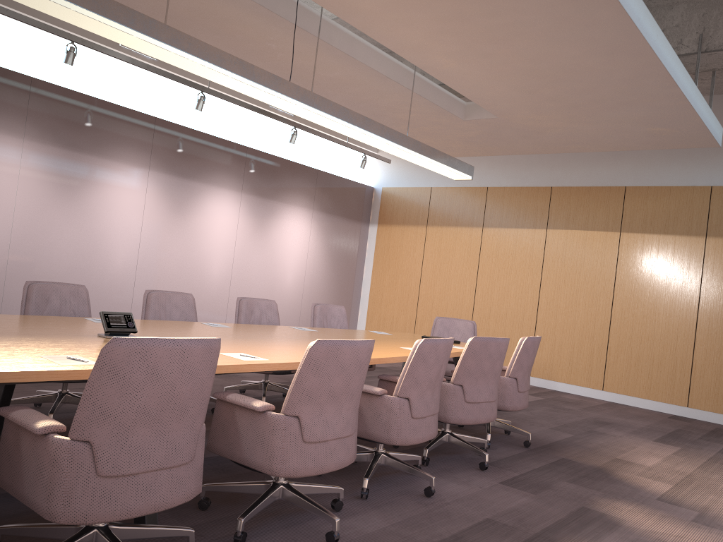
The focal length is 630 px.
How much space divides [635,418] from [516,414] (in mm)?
1801

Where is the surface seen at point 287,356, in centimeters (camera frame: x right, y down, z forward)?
(-43, 49, 358)

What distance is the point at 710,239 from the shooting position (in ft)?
26.8

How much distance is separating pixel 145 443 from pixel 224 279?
23.4 ft

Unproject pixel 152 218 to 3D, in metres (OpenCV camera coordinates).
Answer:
(-2.73, -0.69, 8.16)

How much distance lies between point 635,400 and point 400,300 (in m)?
4.16

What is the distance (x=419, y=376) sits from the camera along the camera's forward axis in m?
3.61

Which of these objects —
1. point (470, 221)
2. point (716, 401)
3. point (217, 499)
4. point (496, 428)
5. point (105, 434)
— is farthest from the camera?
point (470, 221)

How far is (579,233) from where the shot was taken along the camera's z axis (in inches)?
364

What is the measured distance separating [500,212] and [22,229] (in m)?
6.77

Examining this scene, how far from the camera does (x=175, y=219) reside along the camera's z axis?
332 inches

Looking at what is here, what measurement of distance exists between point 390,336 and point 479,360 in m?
1.71

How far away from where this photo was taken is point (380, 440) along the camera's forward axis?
3.59m

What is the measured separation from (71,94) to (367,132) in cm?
417

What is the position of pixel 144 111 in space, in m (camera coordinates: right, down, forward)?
(-2.88, -2.12, 8.32)

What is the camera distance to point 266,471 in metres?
2.77

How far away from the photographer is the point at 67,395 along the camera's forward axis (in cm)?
446

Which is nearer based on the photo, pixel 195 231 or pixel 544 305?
pixel 195 231

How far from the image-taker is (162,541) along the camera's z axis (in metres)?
2.72

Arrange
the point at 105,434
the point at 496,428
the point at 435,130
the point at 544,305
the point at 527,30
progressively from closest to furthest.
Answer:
the point at 105,434 < the point at 527,30 < the point at 496,428 < the point at 435,130 < the point at 544,305

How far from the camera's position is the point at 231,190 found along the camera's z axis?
29.9ft

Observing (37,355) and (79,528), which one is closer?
(79,528)

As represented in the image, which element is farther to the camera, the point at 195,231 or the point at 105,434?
the point at 195,231
